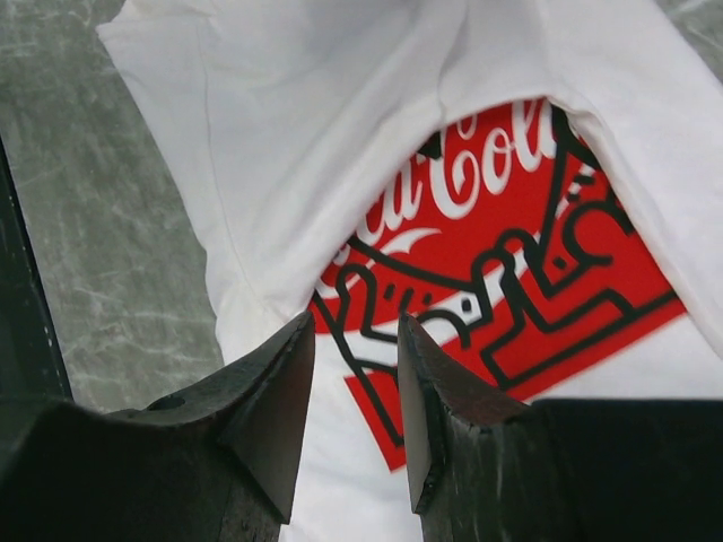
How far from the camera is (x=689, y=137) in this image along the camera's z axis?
0.252 metres

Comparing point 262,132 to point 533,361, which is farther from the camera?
point 262,132

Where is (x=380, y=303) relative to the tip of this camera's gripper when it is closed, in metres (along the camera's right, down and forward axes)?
(0.012, 0.005, 0.149)

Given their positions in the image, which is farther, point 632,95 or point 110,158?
point 110,158

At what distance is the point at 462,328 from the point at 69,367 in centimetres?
32.2

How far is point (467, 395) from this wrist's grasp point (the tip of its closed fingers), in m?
0.072

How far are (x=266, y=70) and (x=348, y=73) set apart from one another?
0.063 meters

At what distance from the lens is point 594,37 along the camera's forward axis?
0.264m

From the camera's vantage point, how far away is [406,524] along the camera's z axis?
0.290 metres

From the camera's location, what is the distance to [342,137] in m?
0.302

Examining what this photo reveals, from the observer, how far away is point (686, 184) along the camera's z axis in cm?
25.3

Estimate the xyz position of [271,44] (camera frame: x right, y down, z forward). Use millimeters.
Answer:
(-71, -162, 319)

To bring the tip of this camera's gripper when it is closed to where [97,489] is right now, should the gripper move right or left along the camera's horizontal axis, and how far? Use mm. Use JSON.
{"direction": "left", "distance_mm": 20}

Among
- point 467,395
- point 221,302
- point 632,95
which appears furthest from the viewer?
point 221,302

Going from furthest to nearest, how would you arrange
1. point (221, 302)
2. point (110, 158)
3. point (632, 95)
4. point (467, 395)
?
point (110, 158) > point (221, 302) > point (632, 95) > point (467, 395)

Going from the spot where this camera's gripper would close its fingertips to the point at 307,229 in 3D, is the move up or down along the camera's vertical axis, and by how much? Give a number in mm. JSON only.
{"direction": "up", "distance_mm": 44}

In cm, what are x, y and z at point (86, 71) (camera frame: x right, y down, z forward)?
(-23.7, -16.4, 36.7)

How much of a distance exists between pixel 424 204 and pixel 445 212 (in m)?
0.015

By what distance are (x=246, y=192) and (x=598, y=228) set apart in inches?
9.02

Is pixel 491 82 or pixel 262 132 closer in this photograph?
pixel 491 82

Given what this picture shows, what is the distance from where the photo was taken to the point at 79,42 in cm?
36.9

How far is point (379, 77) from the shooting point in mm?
299

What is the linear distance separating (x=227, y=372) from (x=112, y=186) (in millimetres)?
330

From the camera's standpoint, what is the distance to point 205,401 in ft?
0.253

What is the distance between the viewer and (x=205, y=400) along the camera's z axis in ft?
0.256

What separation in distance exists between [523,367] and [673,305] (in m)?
0.093

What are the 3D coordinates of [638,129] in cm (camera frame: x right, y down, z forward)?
(15.8, -8.2, 25.9)
